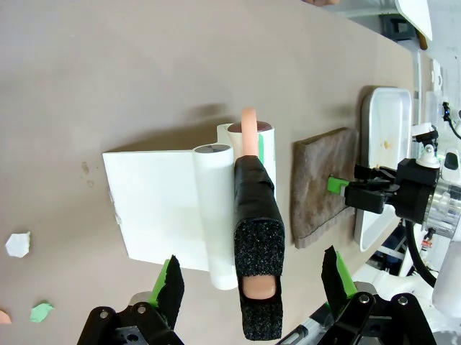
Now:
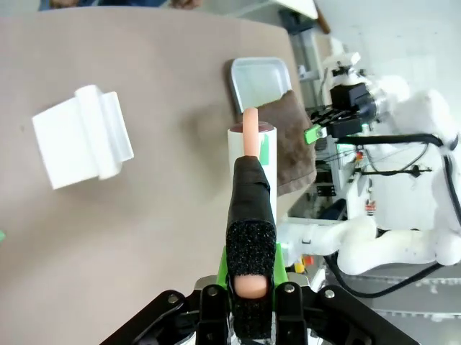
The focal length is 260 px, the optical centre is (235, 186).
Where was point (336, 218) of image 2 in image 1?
[393, 248]
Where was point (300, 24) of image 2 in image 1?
[399, 32]
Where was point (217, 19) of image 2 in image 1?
[359, 32]
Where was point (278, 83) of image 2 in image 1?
[398, 118]
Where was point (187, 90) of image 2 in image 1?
[319, 126]
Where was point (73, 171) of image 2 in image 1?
[164, 251]
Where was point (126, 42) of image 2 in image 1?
[259, 45]
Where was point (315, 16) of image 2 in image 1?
[431, 39]
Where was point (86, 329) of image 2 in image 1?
out of view
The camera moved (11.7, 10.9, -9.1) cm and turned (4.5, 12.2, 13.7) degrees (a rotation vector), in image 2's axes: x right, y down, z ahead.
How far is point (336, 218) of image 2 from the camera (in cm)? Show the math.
Same point in image 1: (393, 248)
Lens distortion: too large to triangulate
Depth ≈ 210.8 cm
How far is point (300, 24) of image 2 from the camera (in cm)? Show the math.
Same point in image 1: (399, 32)
Lens distortion: too large to triangulate
Depth ≈ 284.5 cm
